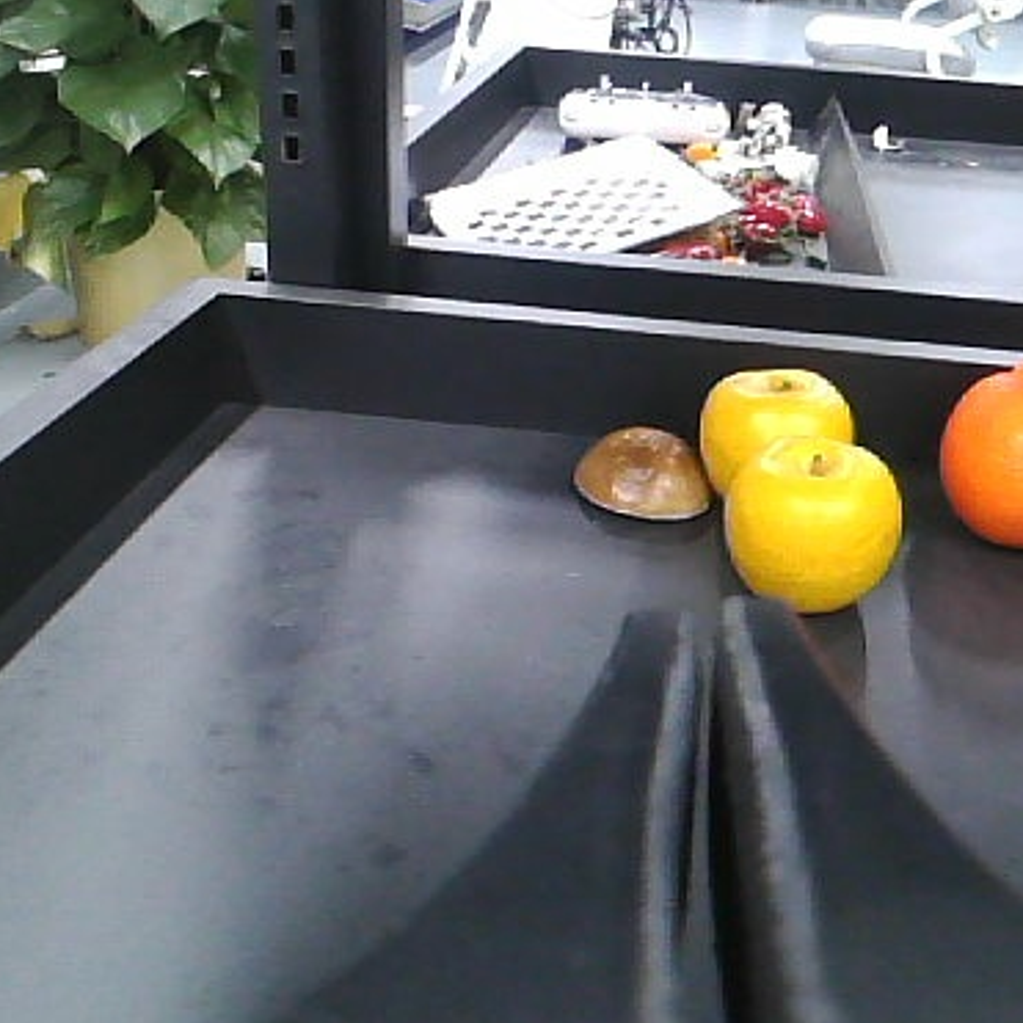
Q: What width must the gripper clear to close on the yellow fruit at (814, 511)? Answer in a sentence.
A: The yellow fruit at (814, 511) is roughly 3.4 inches across.
Q: Can you tell how far the yellow fruit at (814, 511) is from the camera? Answer in a sentence.
A: From the viewpoint of this photo, the yellow fruit at (814, 511) is 25.9 inches away.
